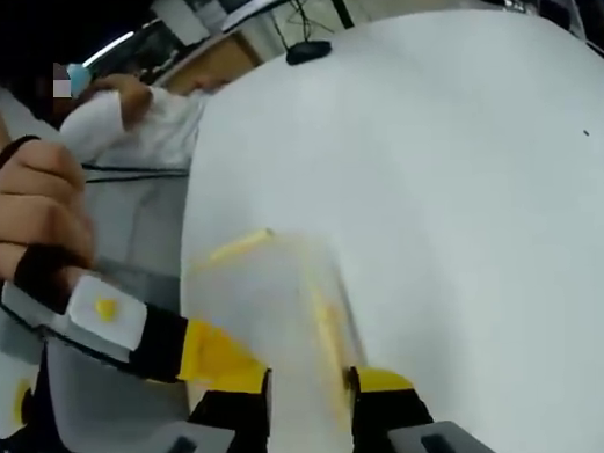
From the camera, how far is the container at (282, 337)?
=> 198 mm
If you measured from the camera, how much farther would pixel (504, 175) be than pixel (179, 364)?
=> 111 mm
Guess how far pixel (364, 392) is from the lens.
=> 80 mm
Tell me if pixel (244, 188) is beyond 100 mm from the camera.
=> yes
Let me know the depth of pixel (310, 429).
=> 151 mm
Please estimate how far pixel (414, 197) lies from the container at (282, 337).
=> 172 mm
For this image, determine the depth of pixel (414, 197).
=> 203 mm
depth from camera for pixel (286, 242)
=> 239 mm
